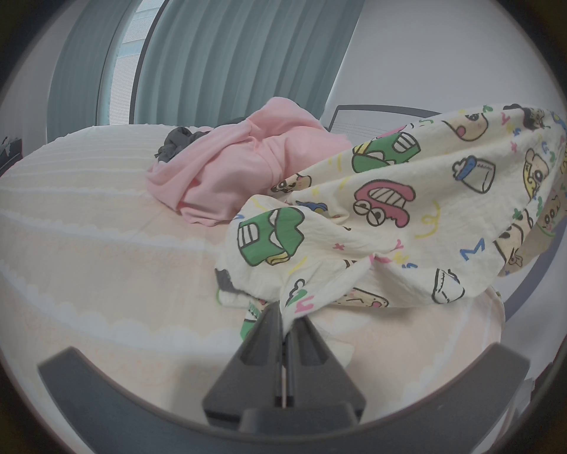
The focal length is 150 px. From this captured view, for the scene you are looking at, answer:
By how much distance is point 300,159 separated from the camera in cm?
15.3

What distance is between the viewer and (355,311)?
109 mm

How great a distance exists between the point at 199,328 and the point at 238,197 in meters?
0.108

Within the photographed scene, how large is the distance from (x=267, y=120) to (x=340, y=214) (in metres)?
0.134

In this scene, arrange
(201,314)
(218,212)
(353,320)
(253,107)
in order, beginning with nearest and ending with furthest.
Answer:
(201,314)
(353,320)
(218,212)
(253,107)

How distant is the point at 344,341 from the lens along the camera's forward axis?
0.281 feet

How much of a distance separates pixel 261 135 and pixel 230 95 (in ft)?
4.484

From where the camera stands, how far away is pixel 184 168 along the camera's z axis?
0.405 ft

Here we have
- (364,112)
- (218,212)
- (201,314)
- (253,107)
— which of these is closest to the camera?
(201,314)

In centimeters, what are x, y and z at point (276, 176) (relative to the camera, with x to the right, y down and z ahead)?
(-0.6, -4.9, 14.5)

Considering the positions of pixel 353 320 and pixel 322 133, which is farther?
pixel 322 133

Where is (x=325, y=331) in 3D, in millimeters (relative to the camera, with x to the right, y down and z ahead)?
(29, 72, 90)

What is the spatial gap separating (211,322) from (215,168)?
12.0cm

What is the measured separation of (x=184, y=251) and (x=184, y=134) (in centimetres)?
21.4

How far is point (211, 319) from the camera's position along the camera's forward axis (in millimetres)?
77

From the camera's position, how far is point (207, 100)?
38.04 inches

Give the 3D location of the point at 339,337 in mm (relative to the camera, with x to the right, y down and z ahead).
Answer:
(39, 77, 87)

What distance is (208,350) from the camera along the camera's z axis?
0.204 ft

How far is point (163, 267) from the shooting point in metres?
0.091

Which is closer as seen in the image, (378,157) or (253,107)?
(378,157)

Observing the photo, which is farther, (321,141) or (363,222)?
(321,141)

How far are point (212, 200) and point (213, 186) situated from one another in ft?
0.045

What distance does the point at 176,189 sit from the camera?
0.416 feet
